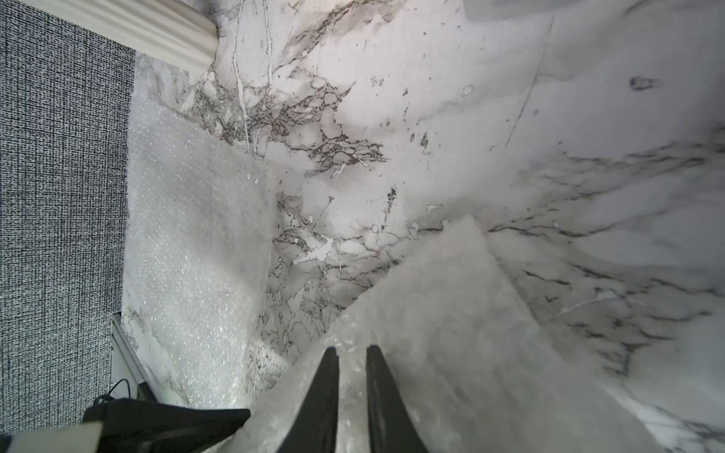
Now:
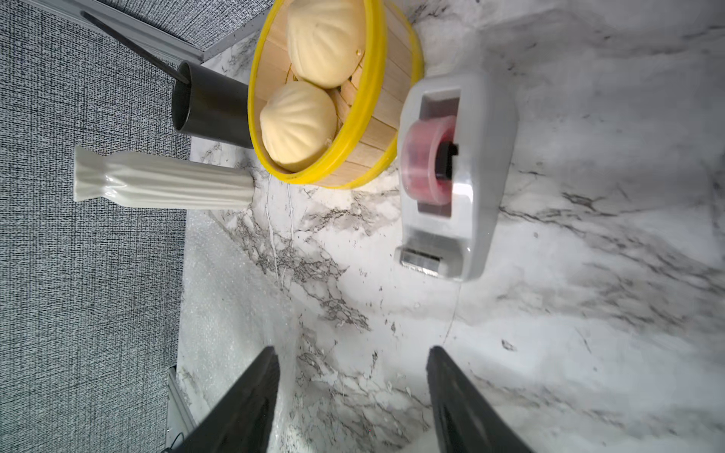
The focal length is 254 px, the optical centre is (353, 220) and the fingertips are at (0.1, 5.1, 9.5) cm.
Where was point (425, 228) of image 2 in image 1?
out of view
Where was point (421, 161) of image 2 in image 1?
out of view
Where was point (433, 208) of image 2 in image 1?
out of view
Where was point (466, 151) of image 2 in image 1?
out of view
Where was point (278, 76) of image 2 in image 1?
out of view
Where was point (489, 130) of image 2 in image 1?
out of view
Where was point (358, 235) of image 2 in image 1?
[372, 29]
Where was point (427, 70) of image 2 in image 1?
out of view
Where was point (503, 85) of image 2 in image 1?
out of view
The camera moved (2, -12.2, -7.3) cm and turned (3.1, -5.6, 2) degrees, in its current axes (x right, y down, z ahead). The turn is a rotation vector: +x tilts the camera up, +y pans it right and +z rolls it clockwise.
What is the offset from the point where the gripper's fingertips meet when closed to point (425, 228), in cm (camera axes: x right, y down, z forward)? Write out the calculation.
Match in image 1: out of view, so can't triangulate
Depth by eye ≈ 16.3 cm
Right of the camera = (x - centre x) · depth / focal length = (425 - 353) · 16.3 / 254 = 4.6 cm
Down from the camera = (y - centre y) · depth / focal length = (228 - 220) · 16.3 / 254 = 0.5 cm
Offset = (right, down, depth) - fingertips = (4.6, 0.5, 16.3) - (0.1, 5.1, 9.5) = (4.5, -4.6, 6.8) cm
Between the fingers? no
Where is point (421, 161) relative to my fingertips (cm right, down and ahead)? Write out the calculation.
Match in image 1: out of view, so can't triangulate
Depth by eye ≈ 13.6 cm
Right of the camera ≈ 3.7 cm
Down from the camera ≈ -3.0 cm
Offset = (right, down, depth) - fingertips = (3.7, -3.0, 13.6) - (0.1, 5.1, 9.5) = (3.6, -8.1, 4.1) cm
Between the fingers? no
